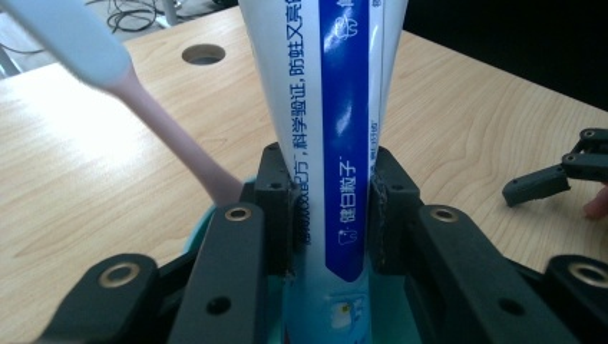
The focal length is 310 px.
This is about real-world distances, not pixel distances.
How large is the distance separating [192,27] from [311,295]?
404mm

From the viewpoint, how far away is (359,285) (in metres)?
0.095

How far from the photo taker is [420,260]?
0.072m

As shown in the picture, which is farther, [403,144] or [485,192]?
[403,144]

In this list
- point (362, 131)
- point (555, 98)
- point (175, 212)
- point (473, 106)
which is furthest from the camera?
point (555, 98)

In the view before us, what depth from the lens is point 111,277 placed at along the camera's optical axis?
0.197 ft

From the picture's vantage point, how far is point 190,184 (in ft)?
0.767

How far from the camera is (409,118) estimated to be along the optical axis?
30.7 centimetres

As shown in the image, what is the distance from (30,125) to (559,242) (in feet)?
1.407

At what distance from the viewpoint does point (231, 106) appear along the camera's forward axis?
29.8 cm

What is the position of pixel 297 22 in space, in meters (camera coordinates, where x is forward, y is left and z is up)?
(0.073, 0.002, 0.035)

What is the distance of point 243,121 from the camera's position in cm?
28.5

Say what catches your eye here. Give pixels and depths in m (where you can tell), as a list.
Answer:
- toothpaste tube [336,144]: 0.083 m
- toothbrush [154,122]

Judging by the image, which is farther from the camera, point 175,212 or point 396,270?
point 175,212

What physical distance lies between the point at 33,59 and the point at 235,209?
1.761 m

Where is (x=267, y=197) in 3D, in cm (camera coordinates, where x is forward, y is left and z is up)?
(8.1, 1.0, -0.6)

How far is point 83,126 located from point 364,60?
0.911 ft

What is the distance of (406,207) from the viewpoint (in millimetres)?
81
